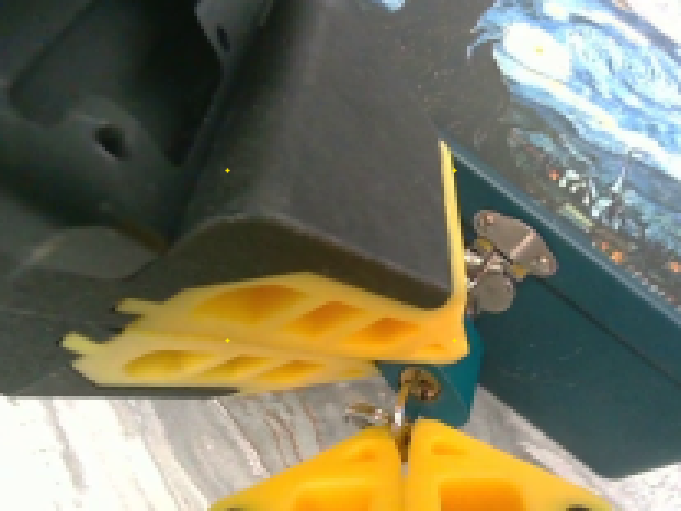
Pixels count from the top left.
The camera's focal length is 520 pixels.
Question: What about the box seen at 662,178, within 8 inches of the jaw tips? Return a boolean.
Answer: True

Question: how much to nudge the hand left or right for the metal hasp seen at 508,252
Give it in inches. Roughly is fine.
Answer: 1 inch right.

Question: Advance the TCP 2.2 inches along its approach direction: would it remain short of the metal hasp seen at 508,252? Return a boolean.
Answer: False

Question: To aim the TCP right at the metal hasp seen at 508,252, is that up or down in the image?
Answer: Move up in the image.

